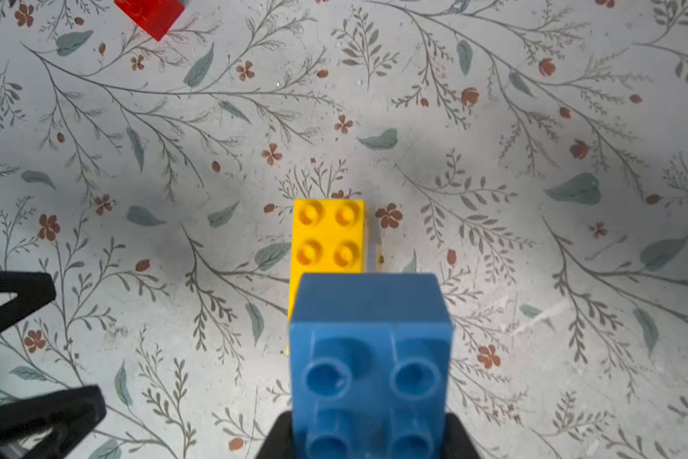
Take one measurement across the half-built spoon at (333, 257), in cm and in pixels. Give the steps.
Real size ~ 3.1 cm
Edge pixels: (291, 256), (367, 259)
Apparent size = sqrt((367 - 291)**2 + (259 - 256)**2) = 76 px
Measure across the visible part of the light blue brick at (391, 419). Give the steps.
Real size ~ 2.9 cm
Edge pixels: (292, 419), (446, 419)
Apparent size = 446 - 292 = 154 px
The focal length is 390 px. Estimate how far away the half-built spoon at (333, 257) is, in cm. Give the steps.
Depth = focal length * real size / apparent size = 390 * 3.1 / 76 = 15.9 cm
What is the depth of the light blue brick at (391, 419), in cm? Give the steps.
Depth = focal length * real size / apparent size = 390 * 2.9 / 154 = 7.3 cm
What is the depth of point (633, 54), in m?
0.257
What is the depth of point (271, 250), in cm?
26.9
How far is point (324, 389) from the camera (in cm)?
7.0
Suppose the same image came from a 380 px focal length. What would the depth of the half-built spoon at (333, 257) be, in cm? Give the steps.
Depth = focal length * real size / apparent size = 380 * 3.1 / 76 = 15.5 cm
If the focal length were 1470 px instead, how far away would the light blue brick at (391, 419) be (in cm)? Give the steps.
Depth = focal length * real size / apparent size = 1470 * 2.9 / 154 = 27.7 cm
